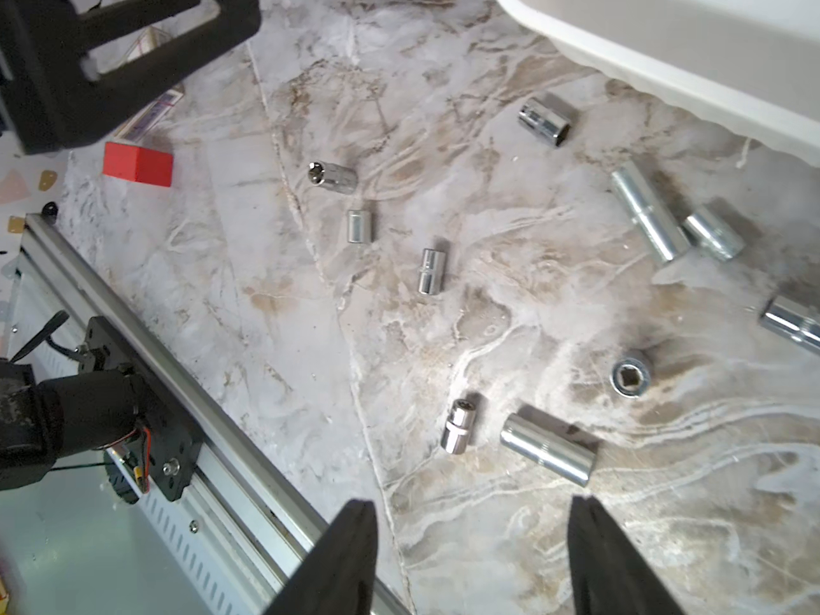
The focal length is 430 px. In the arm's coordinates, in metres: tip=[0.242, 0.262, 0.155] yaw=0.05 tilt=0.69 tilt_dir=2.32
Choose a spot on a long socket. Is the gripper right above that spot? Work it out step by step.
Long socket: pixel (549, 449)
Going straight down, the gripper lands at: (607, 397)
Error right in the picture ≈ -0.026 m
Error up in the picture ≈ -0.024 m
Picture right, in the arm's axes = (cos(yaw), sin(yaw)) = (cos(0.05), sin(0.05)) = (0.999, 0.050)
Picture up, in the arm's axes = (-sin(yaw), cos(yaw)) = (-0.050, 0.999)
Move = error right · picture right + error up · picture up = -0.026 · (0.999, 0.050) + (-0.024) · (-0.050, 0.999) = (-0.025, -0.025) m
Target = tip + move = (0.242, 0.262) + (-0.025, -0.025) = (0.217, 0.237) m
Length of the move = √((-0.025)² + (-0.025)²) = 0.035 m
Lined up (within 0.02 m)? 0.035 ≥ 0.02, so no
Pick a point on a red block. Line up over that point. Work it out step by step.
Red block: pixel (146, 165)
Going straight down, the gripper lands at: (607, 397)
Error right in the picture ≈ -0.387 m
Error up in the picture ≈ 0.154 m
Picture right, in the arm's axes = (cos(yaw), sin(yaw)) = (cos(0.05), sin(0.05)) = (0.999, 0.050)
Picture up, in the arm's axes = (-sin(yaw), cos(yaw)) = (-0.050, 0.999)
Move = error right · picture right + error up · picture up = -0.387 · (0.999, 0.050) + 0.154 · (-0.050, 0.999) = (-0.394, 0.134) m
Target = tip + move = (0.242, 0.262) + (-0.394, 0.134) = (-0.152, 0.396) m
Length of the move = √((-0.394)² + 0.134²) = 0.416 m
Lined up before moving (within 0.02 m)? 0.416 ≥ 0.02, so no
